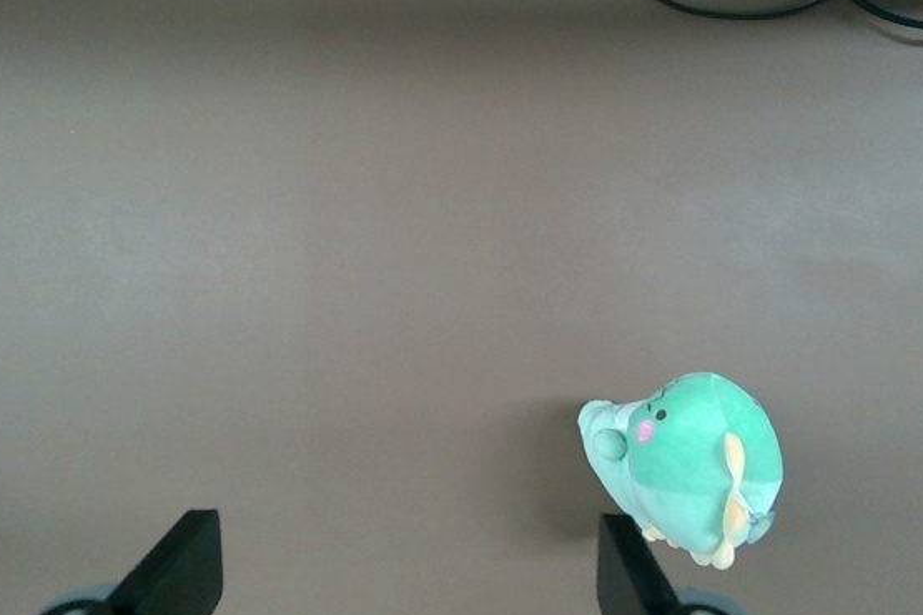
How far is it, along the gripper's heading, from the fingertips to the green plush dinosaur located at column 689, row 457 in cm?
25.3
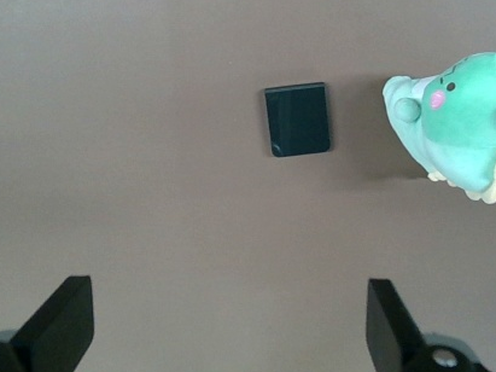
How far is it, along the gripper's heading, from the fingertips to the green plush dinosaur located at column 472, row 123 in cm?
22.6
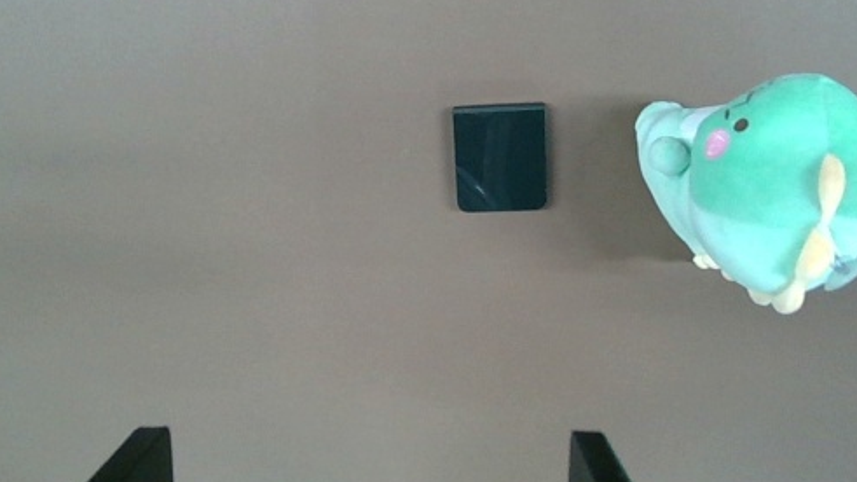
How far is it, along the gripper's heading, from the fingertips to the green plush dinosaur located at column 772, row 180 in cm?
19.0
